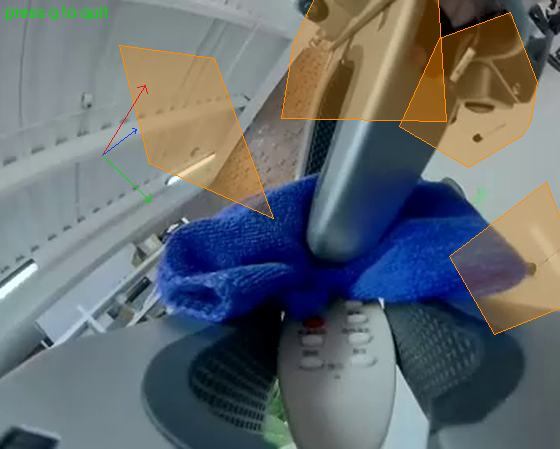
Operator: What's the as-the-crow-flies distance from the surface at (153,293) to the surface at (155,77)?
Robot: 8.5 ft
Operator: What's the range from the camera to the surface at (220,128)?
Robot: 14.9 ft
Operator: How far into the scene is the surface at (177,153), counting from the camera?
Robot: 13.0 ft
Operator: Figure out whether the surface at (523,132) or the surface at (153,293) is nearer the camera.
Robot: The surface at (523,132)
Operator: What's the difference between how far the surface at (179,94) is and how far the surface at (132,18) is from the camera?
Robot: 4.4 ft
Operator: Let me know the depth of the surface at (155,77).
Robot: 7.0 ft
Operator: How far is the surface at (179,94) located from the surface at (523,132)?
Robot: 12.3 ft
